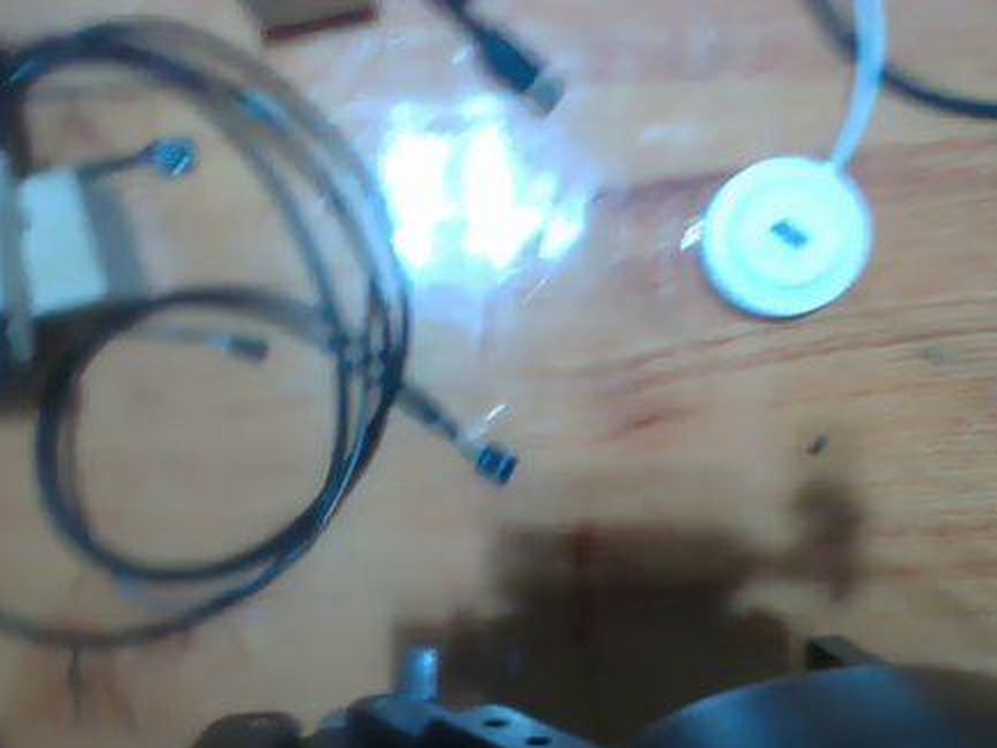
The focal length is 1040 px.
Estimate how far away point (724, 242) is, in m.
0.396
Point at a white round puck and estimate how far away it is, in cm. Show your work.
Pixel: (788, 222)
Opposite edges: (703, 237), (871, 237)
Span in pixels = 871 - 703 = 168 px
True span ≈ 6.2 cm
Depth = focal length × true span / span in pixels = 1040 × 6.2 / 168 = 38.4 cm
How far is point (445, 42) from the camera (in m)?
0.416
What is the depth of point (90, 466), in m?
0.437
